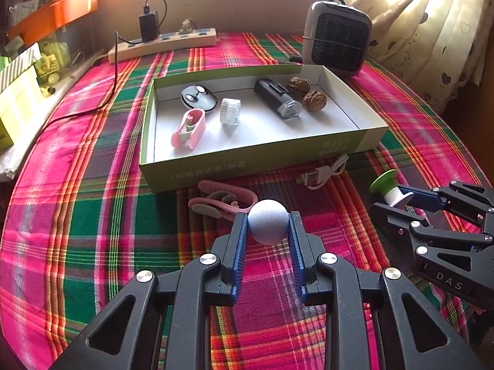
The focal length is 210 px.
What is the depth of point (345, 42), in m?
0.298
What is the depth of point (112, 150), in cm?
18.5
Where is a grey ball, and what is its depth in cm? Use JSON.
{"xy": [267, 221], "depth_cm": 10.9}
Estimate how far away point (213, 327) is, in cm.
10.2
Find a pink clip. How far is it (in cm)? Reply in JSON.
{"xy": [225, 198], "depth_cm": 15.3}
